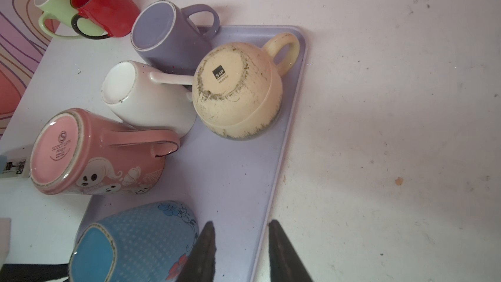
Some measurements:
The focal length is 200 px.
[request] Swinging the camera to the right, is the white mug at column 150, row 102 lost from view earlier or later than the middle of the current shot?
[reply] Earlier
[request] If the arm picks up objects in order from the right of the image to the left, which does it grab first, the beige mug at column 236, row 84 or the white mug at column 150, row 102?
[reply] The beige mug
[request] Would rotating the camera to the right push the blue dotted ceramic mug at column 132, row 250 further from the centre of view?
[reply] Yes
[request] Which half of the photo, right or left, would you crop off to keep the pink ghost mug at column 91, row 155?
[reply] Right
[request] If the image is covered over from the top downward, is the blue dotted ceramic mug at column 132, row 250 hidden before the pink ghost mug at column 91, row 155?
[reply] No
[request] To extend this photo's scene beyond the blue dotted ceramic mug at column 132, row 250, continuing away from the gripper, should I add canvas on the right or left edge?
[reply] Left
